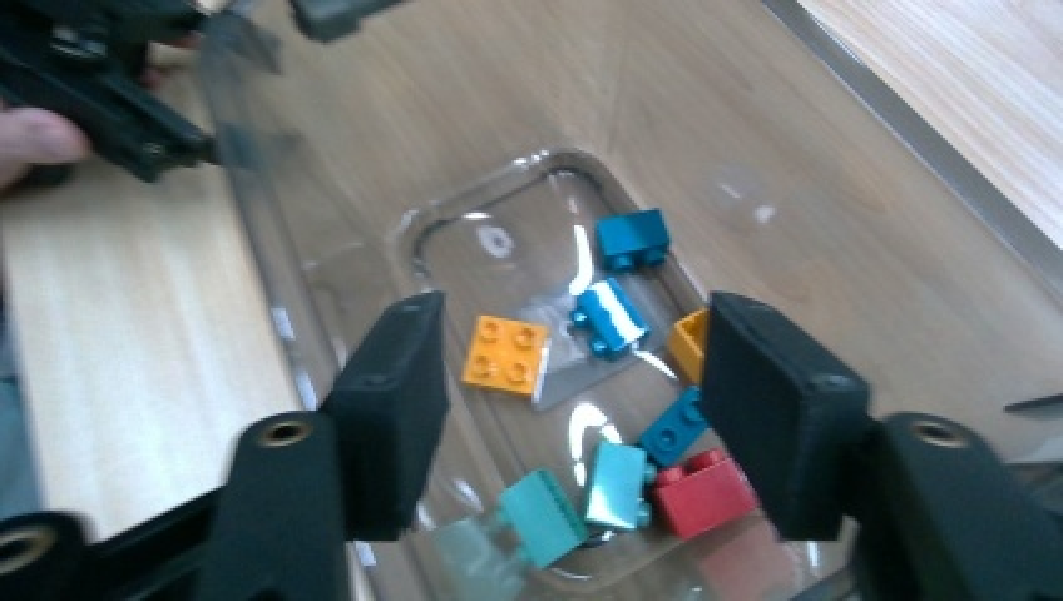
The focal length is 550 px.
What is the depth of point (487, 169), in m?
0.295
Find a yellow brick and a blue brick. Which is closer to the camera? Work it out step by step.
Yellow brick: pixel (502, 364), depth: about 23.8 cm
Blue brick: pixel (680, 424), depth: about 21.3 cm
Depths: 21.3 < 23.8
Closer to the camera: blue brick
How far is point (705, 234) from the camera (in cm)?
27.0
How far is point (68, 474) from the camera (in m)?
0.246
